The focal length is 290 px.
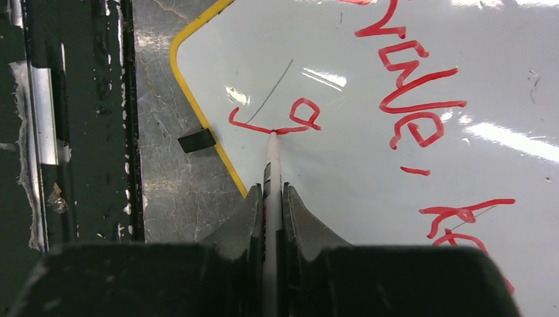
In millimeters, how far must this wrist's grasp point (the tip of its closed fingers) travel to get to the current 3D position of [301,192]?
56

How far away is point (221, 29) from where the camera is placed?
0.573 feet

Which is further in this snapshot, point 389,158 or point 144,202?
point 144,202

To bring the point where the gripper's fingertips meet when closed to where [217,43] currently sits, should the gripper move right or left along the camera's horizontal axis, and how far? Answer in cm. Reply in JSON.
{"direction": "left", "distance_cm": 3.7}

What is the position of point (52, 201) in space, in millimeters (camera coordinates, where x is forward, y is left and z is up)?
(213, 170, -31)

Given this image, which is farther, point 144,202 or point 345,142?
point 144,202

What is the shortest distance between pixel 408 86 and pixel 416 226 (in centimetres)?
8.8

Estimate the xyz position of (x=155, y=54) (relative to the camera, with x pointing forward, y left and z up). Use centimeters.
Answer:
(21.9, 9.5, 8.1)

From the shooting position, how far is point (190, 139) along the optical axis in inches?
8.17

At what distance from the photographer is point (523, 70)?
0.419 ft

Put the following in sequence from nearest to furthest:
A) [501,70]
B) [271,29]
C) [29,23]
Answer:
[501,70] < [271,29] < [29,23]

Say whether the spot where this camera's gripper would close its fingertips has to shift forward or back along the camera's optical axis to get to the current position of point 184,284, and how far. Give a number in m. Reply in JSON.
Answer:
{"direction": "back", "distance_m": 0.114}

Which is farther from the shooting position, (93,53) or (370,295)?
(93,53)

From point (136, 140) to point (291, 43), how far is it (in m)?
0.14

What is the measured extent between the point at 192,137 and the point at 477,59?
17.4 centimetres

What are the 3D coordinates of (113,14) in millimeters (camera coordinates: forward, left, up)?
(209, 122, 107)

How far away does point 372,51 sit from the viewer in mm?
148

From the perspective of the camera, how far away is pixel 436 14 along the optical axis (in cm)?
13.2

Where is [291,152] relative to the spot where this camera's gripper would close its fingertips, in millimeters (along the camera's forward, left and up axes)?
(42, -10, 22)

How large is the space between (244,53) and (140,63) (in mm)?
95

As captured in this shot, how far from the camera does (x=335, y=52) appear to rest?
0.508ft

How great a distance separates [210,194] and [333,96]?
0.445 feet

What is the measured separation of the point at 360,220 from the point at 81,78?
0.23 metres

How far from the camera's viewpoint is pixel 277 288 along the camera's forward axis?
0.09 m

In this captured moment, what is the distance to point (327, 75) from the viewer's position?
0.16 metres

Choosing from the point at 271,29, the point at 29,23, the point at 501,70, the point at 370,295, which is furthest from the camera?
the point at 29,23

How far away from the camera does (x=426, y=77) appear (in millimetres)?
143
